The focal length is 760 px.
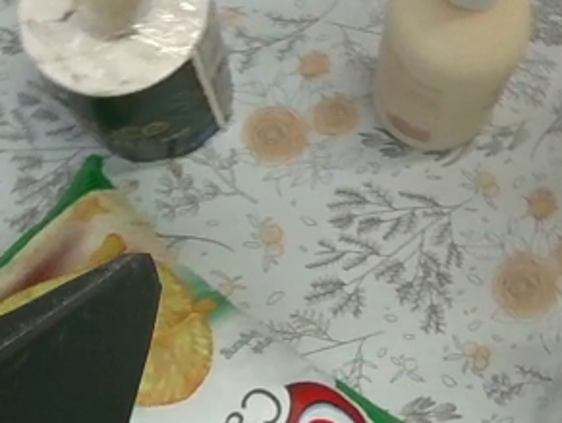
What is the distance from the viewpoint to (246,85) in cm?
49.6

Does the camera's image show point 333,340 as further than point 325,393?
Yes

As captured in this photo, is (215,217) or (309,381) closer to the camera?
(309,381)

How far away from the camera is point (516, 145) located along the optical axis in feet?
1.560

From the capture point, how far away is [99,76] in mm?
387

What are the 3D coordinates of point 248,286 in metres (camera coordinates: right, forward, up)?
(-0.018, 0.456, -0.044)

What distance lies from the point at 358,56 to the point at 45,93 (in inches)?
7.92

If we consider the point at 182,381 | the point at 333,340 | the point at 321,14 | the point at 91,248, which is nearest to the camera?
the point at 182,381

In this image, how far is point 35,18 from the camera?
396 millimetres

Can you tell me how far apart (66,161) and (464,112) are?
0.244 metres

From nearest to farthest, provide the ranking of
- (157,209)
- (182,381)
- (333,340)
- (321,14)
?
(182,381), (333,340), (157,209), (321,14)

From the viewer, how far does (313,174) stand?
475 millimetres

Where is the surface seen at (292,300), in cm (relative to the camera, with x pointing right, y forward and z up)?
(0.8, 45.2, -5.2)

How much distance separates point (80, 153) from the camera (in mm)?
486

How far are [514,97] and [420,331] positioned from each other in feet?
0.554

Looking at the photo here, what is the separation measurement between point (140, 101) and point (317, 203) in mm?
129

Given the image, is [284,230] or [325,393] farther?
[284,230]

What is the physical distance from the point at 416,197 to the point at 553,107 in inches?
4.51

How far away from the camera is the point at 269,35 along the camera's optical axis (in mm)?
507

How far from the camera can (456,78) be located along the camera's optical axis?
379mm

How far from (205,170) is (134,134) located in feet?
0.195

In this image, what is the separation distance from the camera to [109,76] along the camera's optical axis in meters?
0.387

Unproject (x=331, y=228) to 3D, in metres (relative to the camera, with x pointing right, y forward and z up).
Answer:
(0.032, 0.464, -0.010)
